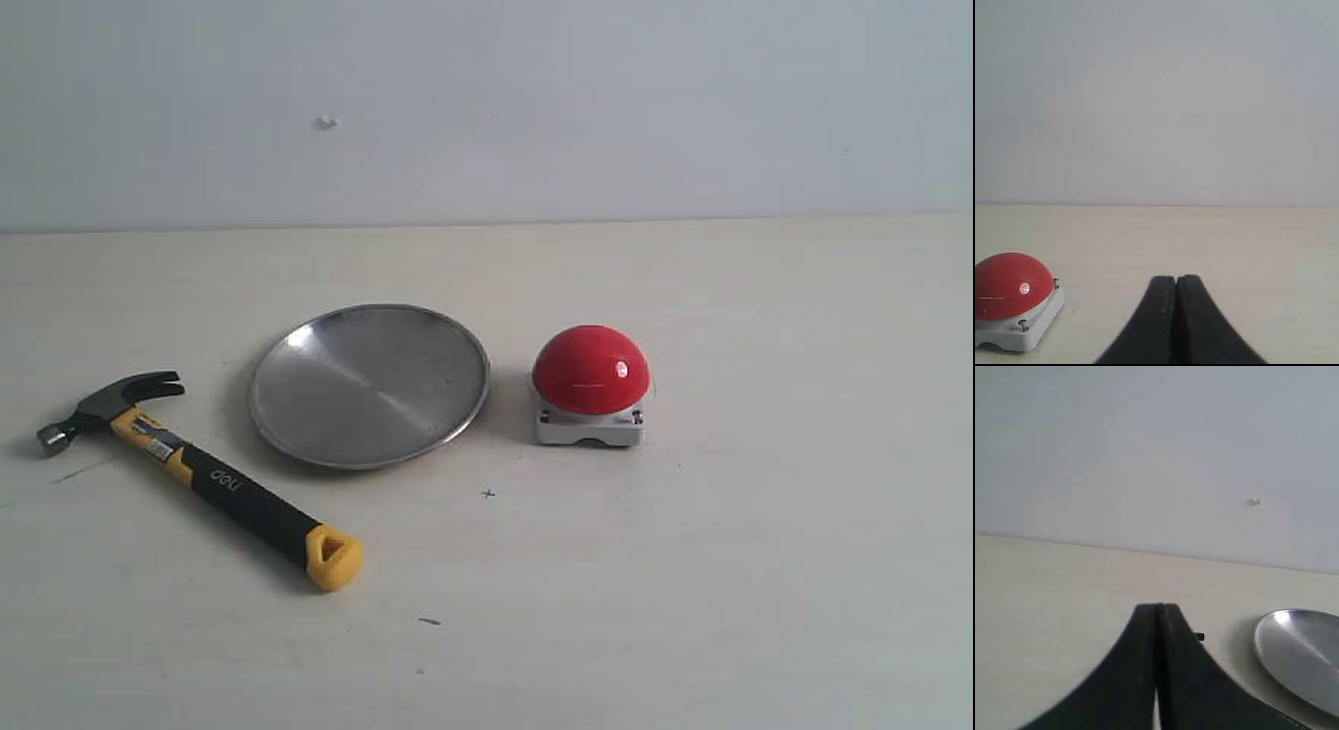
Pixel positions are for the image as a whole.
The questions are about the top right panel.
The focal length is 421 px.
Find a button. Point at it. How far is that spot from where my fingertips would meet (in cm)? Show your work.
Where the fingertips would meet: at (1176, 307), depth ≈ 12.0 cm
Button: at (1006, 296), depth ≈ 40.2 cm
Ahead = object depth − fingertip depth = 40.2 − 12.0 = 28.2 cm
Right of the fingertips ≈ -15.8 cm
Down from the fingertips ≈ 6.8 cm
Straight-line distance = √(ahead² + right² + down²) = √(28.2² + (-15.8)² + 6.8²) = 33.0 cm
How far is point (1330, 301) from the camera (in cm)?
47.4
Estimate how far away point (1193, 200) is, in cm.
71.9
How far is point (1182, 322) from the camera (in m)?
0.094
